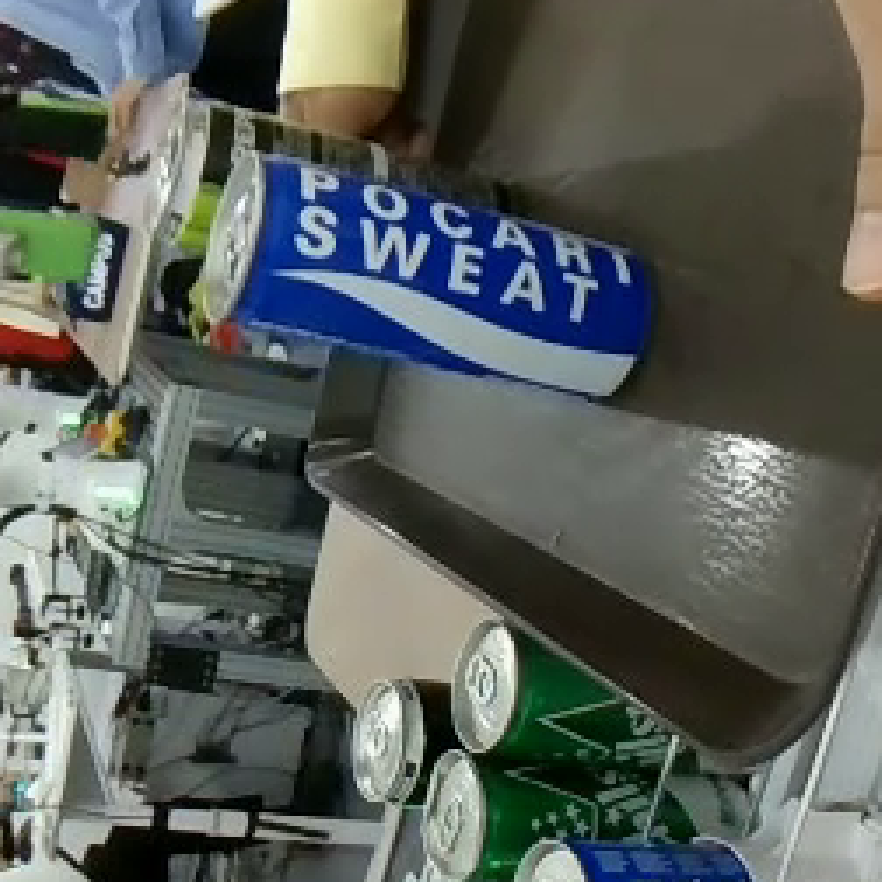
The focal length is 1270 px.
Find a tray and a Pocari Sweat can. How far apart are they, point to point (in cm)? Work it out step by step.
Tray: pixel (726, 488), depth ≈ 38.2 cm
Pocari Sweat can: pixel (432, 274), depth ≈ 38.7 cm
Offset in the image plane ≈ 11.3 cm
Depth offset = 38.7 - 38.2 = 0.5 cm
Distance = √(offset in the image plane² + depth offset²) = √(11.3² + 0.5²) = 11.3 cm
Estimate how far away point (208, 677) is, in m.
3.091
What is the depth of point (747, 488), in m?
0.372
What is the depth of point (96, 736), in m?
3.296
